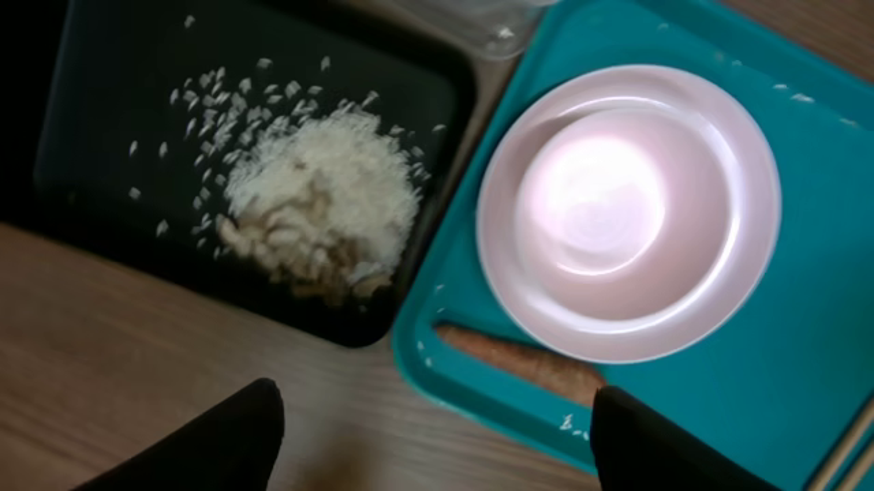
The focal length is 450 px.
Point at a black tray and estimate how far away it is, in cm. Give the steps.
Position in the image: (131, 53)
Opposite edges: (55, 69), (434, 210)
Size in the image = √((434 − 55)² + (210 − 69)²) = 404 px
True size ≈ 25.7 cm
Distance = focal length × true size ÷ size in the image = 450 × 25.7 ÷ 404 = 28.6 cm
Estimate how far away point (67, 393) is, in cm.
32.2
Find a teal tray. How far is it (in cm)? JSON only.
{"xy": [766, 388], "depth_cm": 31.6}
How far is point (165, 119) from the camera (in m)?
0.28
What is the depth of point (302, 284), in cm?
29.4
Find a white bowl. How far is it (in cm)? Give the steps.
Position in the image: (630, 209)
Opposite edges: (478, 214), (779, 214)
Size in the image = 779 − 478 = 301 px
True size ≈ 18.8 cm
Distance = focal length × true size ÷ size in the image = 450 × 18.8 ÷ 301 = 28.1 cm
